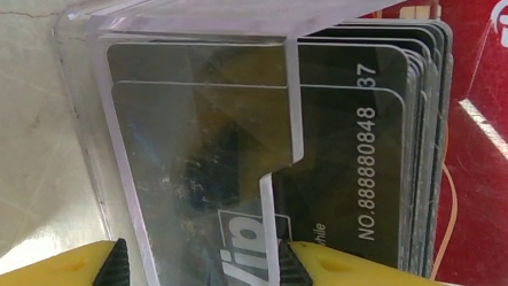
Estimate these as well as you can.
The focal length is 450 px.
Q1. Is 200 millimetres more than the distance from the fingertips to the red card at (503, 129)?
A1. yes

